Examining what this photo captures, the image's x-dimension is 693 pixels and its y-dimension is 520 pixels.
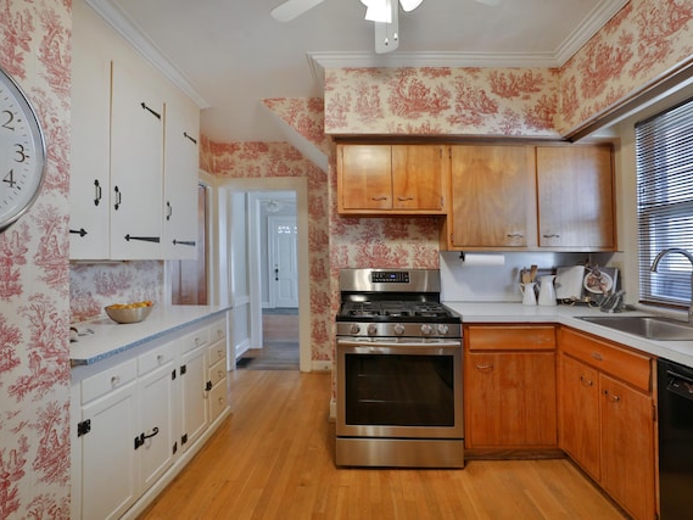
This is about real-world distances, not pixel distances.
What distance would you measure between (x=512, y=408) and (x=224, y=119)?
3303mm

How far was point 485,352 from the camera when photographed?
6.95 ft

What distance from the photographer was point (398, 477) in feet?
6.62

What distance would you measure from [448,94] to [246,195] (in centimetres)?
320

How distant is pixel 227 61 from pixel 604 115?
7.87 feet

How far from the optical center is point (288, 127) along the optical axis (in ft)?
9.87

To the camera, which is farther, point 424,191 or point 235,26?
point 424,191

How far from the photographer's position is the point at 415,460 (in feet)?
6.82

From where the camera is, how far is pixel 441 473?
206 centimetres

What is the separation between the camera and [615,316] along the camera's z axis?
6.74 ft

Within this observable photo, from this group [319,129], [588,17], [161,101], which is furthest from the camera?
[319,129]

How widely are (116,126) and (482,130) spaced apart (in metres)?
2.22

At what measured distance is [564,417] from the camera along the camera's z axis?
206 centimetres

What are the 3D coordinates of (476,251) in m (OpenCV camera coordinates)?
(0.94, -0.06, 2.54)

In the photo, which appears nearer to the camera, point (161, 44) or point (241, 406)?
point (161, 44)

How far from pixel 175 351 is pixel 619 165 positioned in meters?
3.09

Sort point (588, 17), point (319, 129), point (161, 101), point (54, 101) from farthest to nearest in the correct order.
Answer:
point (319, 129) → point (161, 101) → point (588, 17) → point (54, 101)

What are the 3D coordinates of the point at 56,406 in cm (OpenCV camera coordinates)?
(-100, 51, 122)

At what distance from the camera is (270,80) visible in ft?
8.78

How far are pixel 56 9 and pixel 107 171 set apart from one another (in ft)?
2.56

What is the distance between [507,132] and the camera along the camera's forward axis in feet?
7.80

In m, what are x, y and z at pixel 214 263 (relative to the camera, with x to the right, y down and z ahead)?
(-1.41, 0.04, 3.77)

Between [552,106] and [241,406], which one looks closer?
[552,106]
